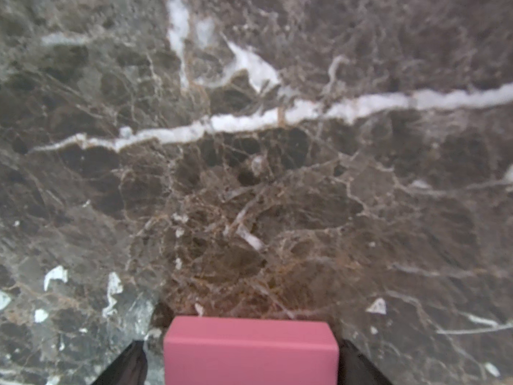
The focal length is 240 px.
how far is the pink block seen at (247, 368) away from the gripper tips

approximately 1.2 cm

